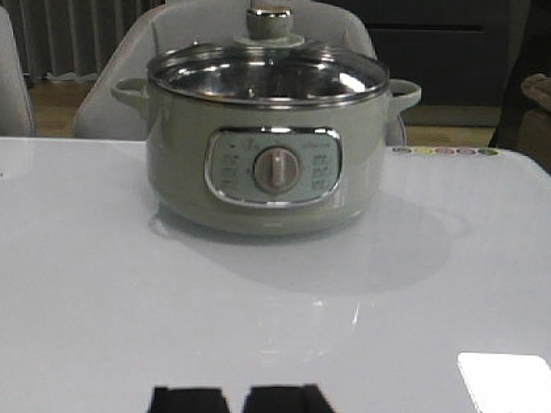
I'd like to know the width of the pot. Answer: 25.0 cm.
